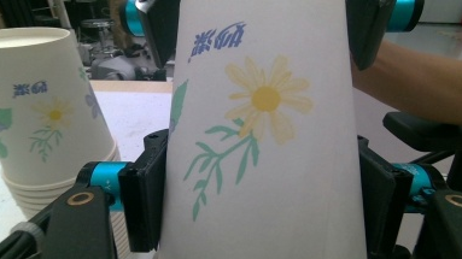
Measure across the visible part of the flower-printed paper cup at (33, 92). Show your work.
True span: about 9.8 cm
Edges: (9, 29), (68, 181)
Apparent span = sqrt((68 - 9)^2 + (181 - 29)^2) = 163 px
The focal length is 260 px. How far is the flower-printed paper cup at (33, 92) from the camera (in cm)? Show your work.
Distance = focal length * true span / apparent span = 260 * 9.8 / 163 = 15.6 cm
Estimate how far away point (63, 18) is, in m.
2.511
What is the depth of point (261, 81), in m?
0.069
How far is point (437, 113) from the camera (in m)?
0.342
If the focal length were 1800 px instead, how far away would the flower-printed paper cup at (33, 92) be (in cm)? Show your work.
Distance = focal length * true span / apparent span = 1800 * 9.8 / 163 = 108.2 cm
